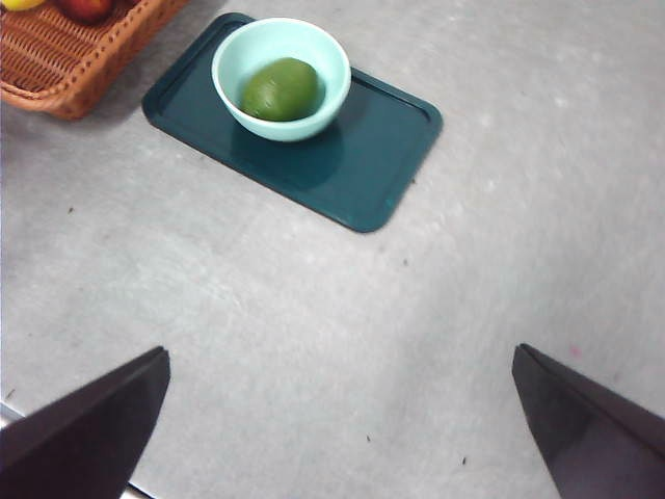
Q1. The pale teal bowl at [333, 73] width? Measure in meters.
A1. It's about 0.119 meters across.

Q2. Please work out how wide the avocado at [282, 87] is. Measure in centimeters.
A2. Maybe 6.5 centimeters.

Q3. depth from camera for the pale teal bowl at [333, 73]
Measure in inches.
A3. It's 17.2 inches away.

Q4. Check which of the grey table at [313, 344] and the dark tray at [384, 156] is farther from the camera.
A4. the dark tray

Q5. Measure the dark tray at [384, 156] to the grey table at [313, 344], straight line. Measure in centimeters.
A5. I'd say 19.5 centimeters.

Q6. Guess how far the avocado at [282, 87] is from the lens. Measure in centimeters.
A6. It's roughly 41.0 centimeters from the lens.

